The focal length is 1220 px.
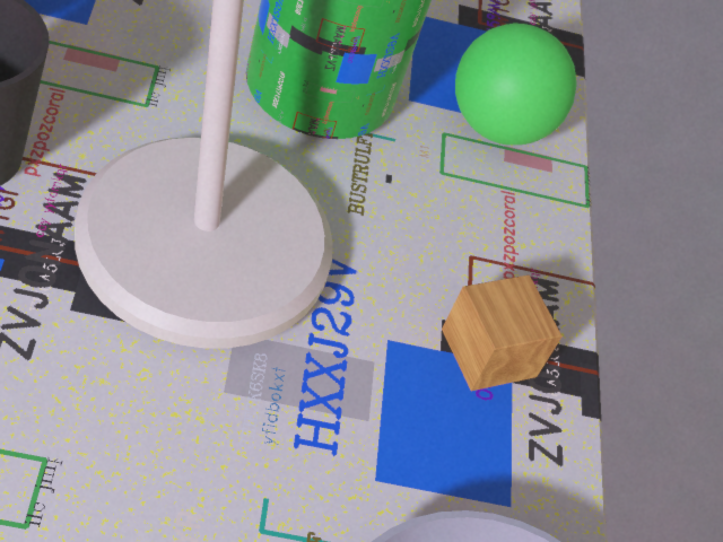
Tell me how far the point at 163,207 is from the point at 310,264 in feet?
0.237

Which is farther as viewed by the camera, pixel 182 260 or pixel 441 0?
pixel 441 0

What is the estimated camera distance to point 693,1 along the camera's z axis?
211.1cm

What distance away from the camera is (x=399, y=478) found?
1.708 ft

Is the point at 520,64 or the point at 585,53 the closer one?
the point at 520,64

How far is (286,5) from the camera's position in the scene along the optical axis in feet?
1.888

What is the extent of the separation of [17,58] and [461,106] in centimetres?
22.7

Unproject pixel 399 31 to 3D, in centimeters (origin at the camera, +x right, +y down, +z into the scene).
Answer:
(1.8, -11.4, 57.9)

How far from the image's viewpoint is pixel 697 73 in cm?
198.9

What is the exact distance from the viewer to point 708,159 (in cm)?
186.5

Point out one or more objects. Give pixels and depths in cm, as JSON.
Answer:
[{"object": "block", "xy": [501, 332], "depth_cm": 53.7}, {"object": "ball", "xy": [515, 84], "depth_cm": 61.5}]

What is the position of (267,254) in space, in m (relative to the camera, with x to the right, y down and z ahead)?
(-0.043, -0.007, 0.555)

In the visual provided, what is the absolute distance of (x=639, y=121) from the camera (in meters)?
1.883

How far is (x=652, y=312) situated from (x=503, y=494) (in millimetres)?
1166

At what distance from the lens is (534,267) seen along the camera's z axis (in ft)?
2.012

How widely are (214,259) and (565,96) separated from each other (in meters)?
0.206

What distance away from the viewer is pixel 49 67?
2.033 ft

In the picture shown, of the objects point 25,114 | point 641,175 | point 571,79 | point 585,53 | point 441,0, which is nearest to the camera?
point 25,114
